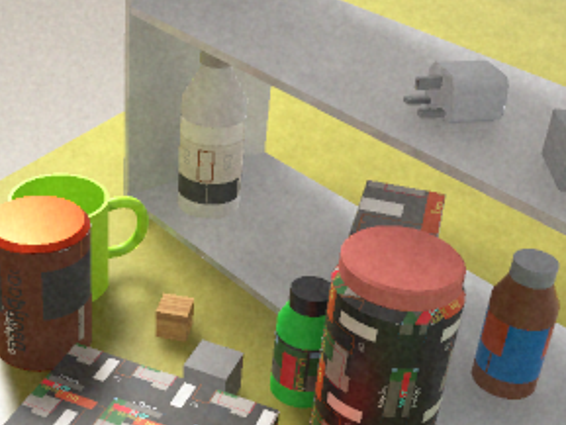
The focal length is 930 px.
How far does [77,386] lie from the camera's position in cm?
60.8

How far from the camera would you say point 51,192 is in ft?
2.493

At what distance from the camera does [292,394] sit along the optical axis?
0.656 meters

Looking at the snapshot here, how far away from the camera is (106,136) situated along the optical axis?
1002 millimetres

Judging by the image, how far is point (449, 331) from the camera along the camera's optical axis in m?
0.557

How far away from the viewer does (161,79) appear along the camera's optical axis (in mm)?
847

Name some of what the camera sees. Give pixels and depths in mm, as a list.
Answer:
- plug (463, 93): 612 mm
- can (38, 281): 619 mm

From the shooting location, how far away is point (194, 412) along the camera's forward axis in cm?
60.0

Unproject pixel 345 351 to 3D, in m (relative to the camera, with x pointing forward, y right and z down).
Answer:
(0.564, 0.037, 0.083)

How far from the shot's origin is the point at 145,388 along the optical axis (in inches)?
24.17

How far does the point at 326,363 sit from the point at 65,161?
1.509 feet

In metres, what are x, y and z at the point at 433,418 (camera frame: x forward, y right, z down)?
(0.598, 0.094, 0.130)
